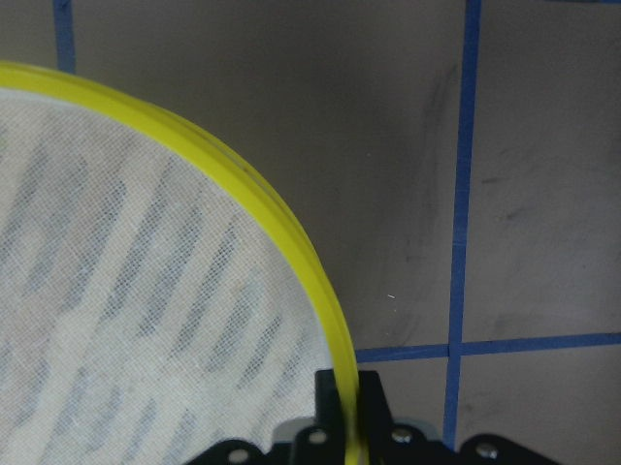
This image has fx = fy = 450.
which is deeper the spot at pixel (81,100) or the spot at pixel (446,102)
spot at pixel (446,102)
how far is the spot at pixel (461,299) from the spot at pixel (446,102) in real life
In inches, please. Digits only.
5.3
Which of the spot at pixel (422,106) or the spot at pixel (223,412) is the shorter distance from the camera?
spot at pixel (223,412)
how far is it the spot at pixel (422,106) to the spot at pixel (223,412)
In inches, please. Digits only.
8.4
